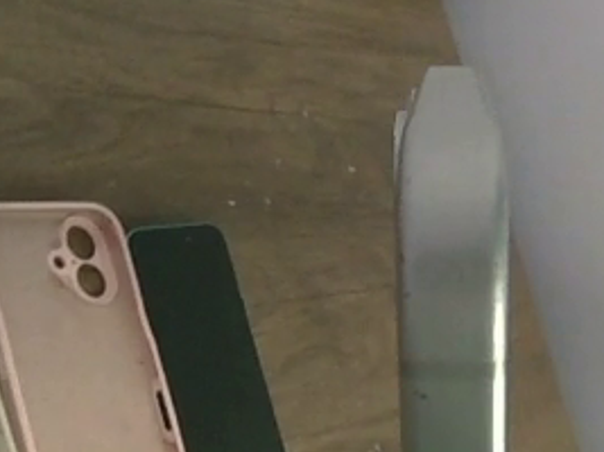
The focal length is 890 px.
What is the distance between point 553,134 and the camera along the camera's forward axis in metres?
0.875

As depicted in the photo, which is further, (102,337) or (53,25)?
(53,25)

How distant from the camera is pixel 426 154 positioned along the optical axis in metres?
0.071

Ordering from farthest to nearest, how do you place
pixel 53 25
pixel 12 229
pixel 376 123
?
pixel 376 123 → pixel 53 25 → pixel 12 229

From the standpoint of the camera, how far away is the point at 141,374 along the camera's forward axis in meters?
0.412

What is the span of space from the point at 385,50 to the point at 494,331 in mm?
686

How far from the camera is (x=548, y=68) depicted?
34.55 inches

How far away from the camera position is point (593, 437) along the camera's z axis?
2.806 feet

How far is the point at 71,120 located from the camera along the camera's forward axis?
439 mm

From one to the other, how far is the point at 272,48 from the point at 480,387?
0.545 metres

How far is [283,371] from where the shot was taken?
0.502m

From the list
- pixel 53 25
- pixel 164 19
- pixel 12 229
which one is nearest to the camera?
pixel 12 229

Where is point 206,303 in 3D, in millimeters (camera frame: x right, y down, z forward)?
(-46, 39, 456)

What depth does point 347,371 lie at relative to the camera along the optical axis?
54.8 centimetres

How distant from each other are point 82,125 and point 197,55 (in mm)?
112

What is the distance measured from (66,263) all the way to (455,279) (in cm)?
35.3

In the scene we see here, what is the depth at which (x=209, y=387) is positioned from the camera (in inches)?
17.29

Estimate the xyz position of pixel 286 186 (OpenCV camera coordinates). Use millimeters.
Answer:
(-8, -24, 560)

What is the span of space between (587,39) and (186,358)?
0.592 metres

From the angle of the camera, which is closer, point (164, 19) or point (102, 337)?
point (102, 337)

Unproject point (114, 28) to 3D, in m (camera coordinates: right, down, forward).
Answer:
(-0.094, -0.101, 0.483)

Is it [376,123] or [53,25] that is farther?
[376,123]
